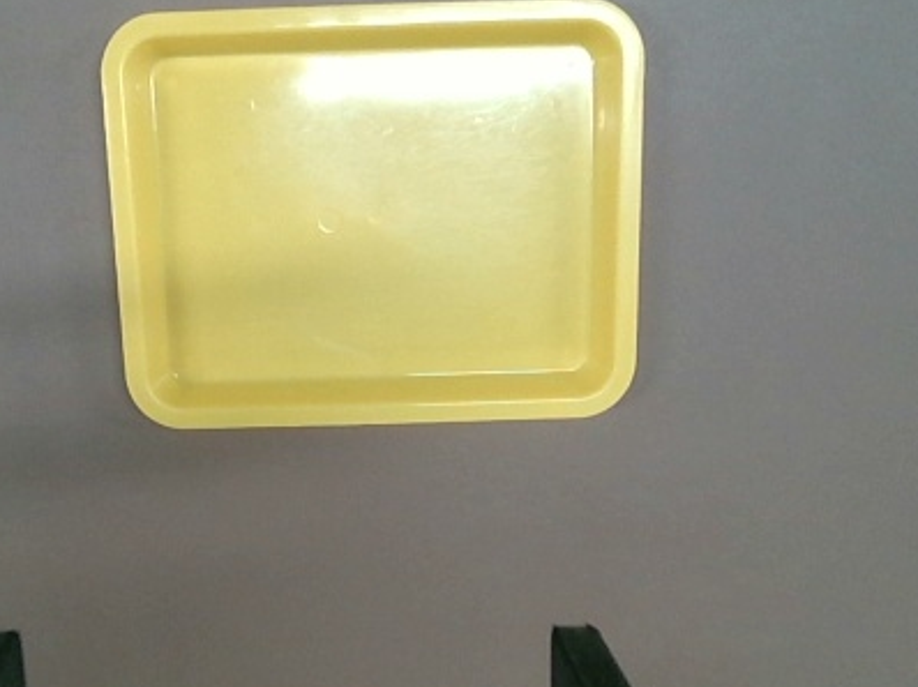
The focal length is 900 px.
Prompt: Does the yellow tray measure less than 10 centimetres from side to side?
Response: Nope

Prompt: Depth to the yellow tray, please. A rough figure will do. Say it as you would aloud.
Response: Fifty-eight centimetres

